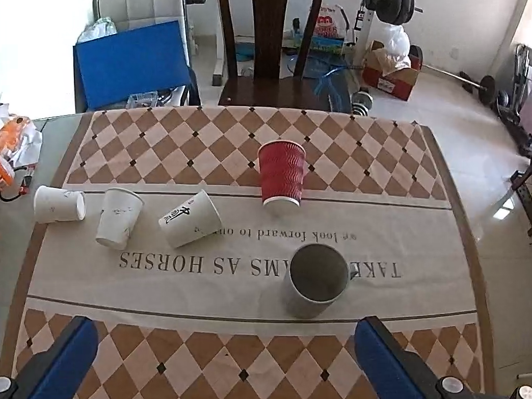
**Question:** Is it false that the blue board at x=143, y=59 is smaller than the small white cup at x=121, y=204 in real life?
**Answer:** yes

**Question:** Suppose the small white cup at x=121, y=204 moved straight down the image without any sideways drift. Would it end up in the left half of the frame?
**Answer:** yes

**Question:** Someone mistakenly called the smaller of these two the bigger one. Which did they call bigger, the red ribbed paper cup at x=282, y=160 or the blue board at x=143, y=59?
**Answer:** the red ribbed paper cup

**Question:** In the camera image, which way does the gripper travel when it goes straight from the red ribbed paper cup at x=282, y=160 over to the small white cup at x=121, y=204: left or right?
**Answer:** left

